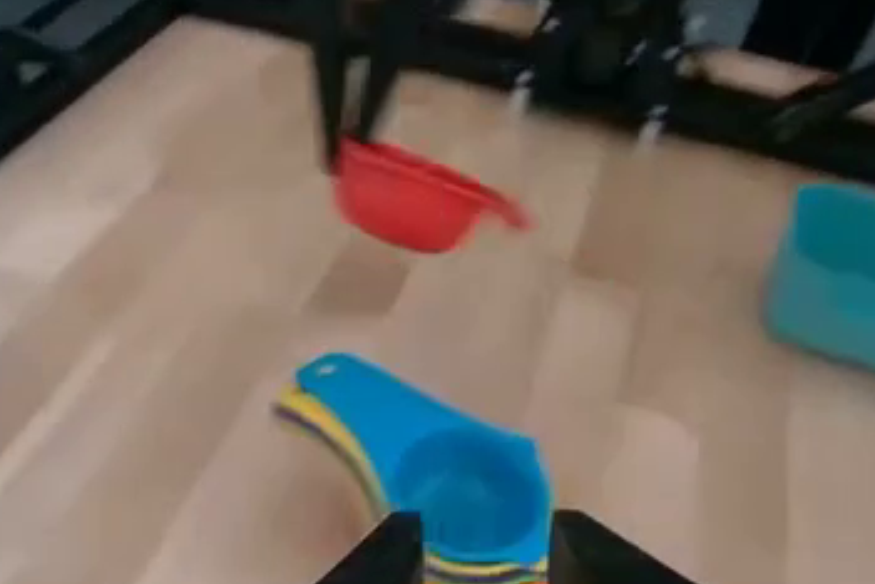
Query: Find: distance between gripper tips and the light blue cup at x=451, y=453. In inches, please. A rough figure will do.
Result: 9 inches
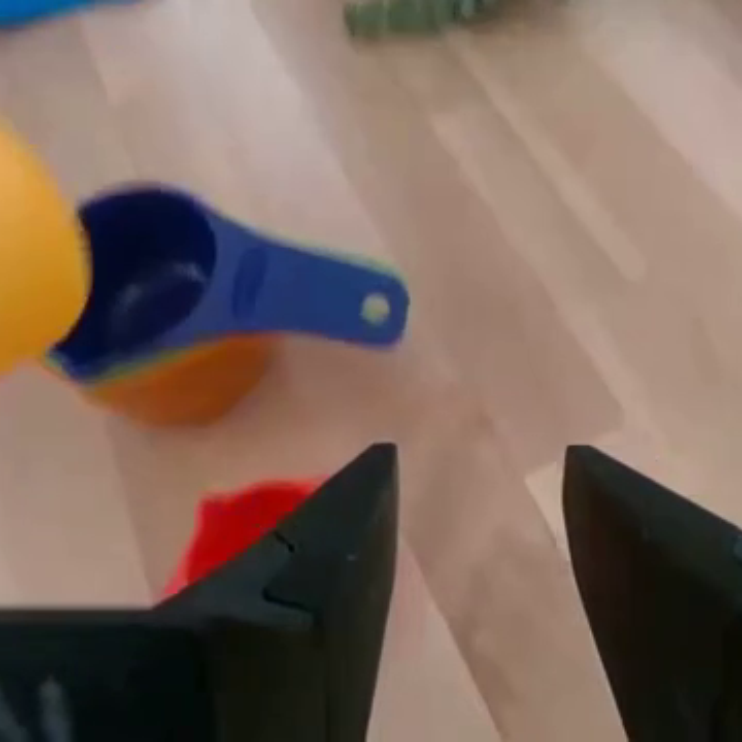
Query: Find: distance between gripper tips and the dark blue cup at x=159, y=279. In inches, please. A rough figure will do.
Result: 8 inches
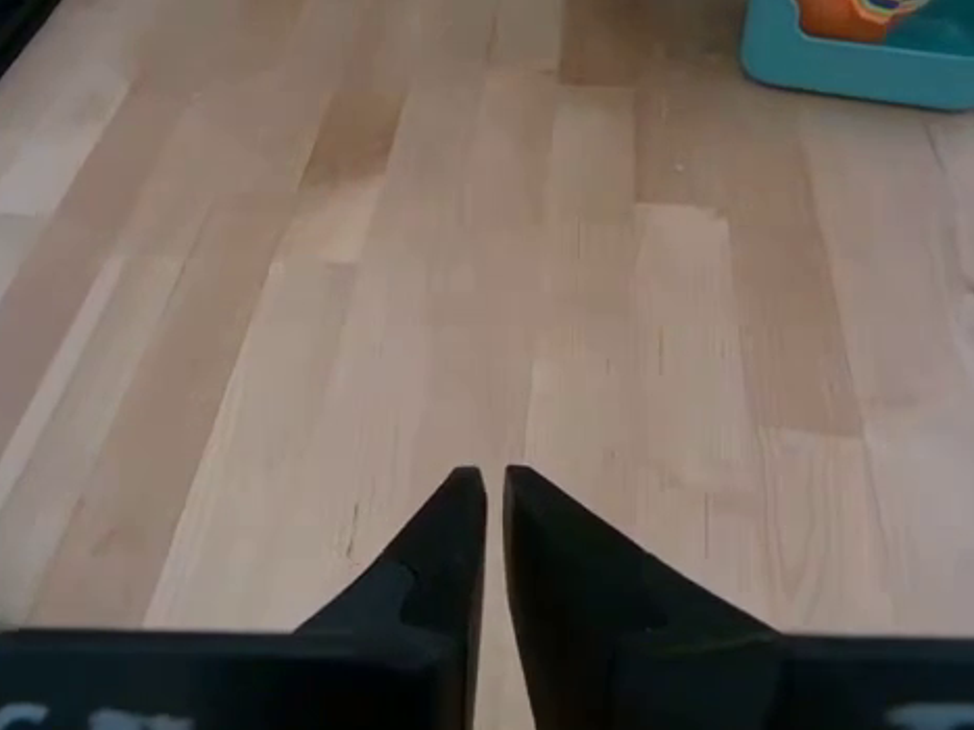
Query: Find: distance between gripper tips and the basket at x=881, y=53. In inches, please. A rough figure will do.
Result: 15 inches
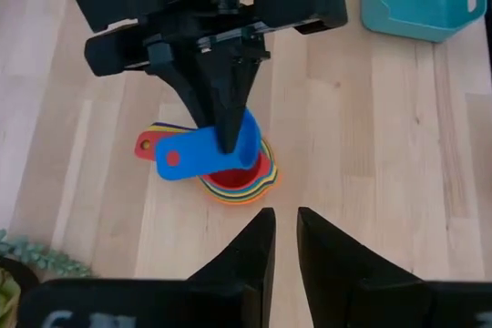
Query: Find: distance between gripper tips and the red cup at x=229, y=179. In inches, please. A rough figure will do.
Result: 8 inches
